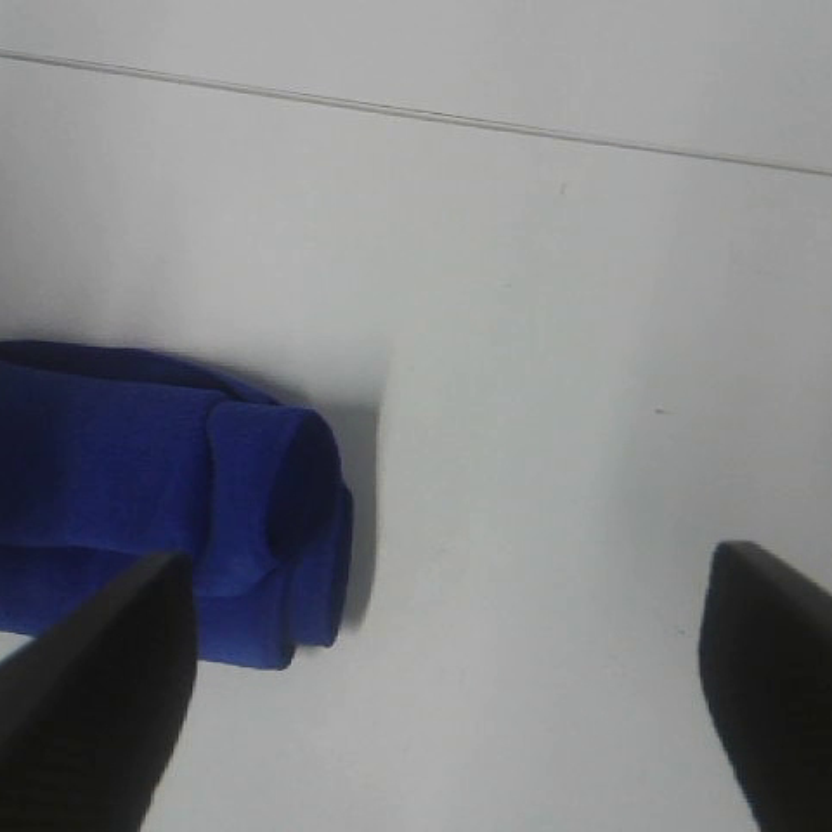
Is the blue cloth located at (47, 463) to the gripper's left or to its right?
left
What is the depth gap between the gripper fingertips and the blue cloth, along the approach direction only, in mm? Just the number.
134
